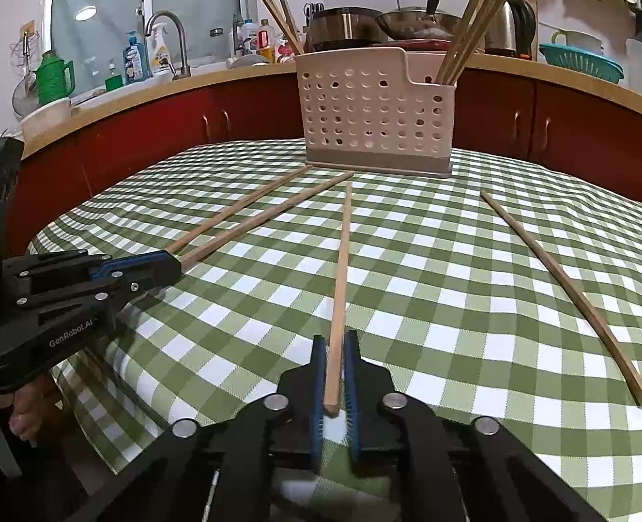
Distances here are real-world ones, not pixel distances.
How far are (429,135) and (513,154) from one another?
1.385ft

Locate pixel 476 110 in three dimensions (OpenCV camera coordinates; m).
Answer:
(0.356, -0.356, 0.559)

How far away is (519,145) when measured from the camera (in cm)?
51.8

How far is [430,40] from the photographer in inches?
26.02

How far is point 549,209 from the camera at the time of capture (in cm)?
23.0

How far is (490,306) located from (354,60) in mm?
277

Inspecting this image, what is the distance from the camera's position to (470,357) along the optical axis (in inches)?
4.61

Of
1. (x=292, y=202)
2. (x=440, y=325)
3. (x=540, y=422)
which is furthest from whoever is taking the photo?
(x=292, y=202)

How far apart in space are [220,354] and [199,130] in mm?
794

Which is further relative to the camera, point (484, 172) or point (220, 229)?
point (484, 172)

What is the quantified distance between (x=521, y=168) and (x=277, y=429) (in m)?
0.438

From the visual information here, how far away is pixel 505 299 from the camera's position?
14.0 cm

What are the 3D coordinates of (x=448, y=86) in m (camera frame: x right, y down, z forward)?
(0.128, -0.180, 0.247)

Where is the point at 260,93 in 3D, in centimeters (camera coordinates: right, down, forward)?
(-19.3, -52.2, 81.0)

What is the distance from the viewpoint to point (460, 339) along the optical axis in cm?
12.6

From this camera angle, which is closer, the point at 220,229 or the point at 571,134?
the point at 220,229

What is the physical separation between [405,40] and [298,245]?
87.4 centimetres

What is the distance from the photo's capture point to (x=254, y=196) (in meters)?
0.287

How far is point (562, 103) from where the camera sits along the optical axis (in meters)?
0.387

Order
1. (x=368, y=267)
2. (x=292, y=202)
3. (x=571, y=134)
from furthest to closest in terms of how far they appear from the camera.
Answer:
(x=571, y=134) > (x=292, y=202) > (x=368, y=267)

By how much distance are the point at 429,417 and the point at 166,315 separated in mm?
152

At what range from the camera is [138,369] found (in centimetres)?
12.5
